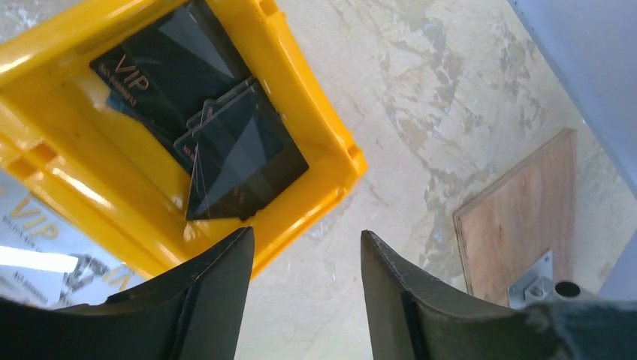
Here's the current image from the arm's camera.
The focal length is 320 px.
> Does the end effector need a leftward or rightward shift to align with the yellow plastic bin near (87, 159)?
a) right
b) left
b
